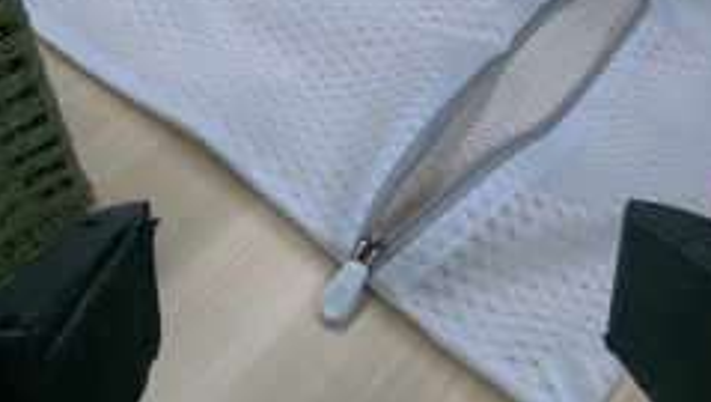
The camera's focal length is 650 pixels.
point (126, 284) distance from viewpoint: 8.6 centimetres
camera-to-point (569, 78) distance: 27.5 centimetres
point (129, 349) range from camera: 8.7 centimetres
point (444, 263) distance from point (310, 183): 5.4 centimetres
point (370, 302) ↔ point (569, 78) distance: 14.1 centimetres
